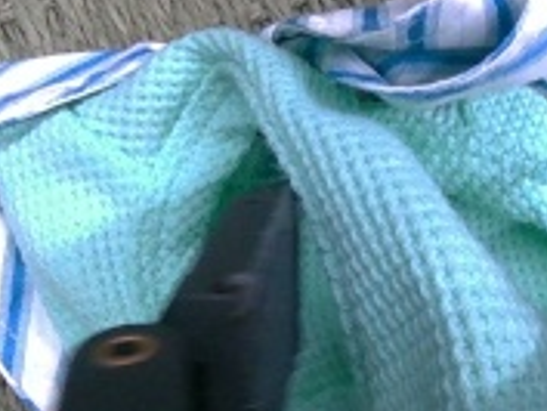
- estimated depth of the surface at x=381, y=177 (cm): 9.6
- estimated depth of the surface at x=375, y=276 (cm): 9.2
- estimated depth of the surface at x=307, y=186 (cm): 10.2
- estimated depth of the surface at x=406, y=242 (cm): 8.9
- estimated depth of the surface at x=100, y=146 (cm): 14.6
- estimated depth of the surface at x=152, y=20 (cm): 17.3
